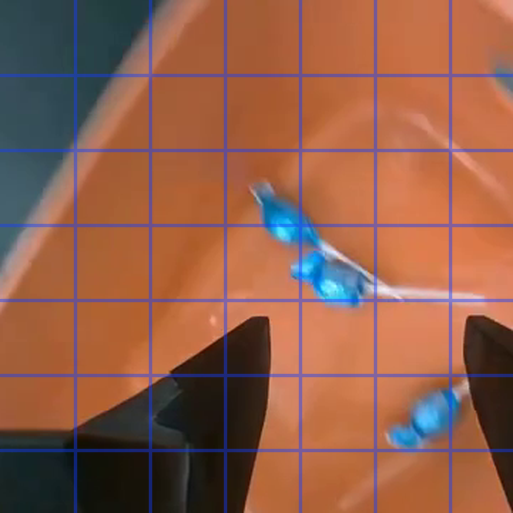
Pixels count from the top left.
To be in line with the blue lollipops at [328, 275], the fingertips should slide 0.7 cm left.
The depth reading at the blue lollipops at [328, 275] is 22.0 cm.
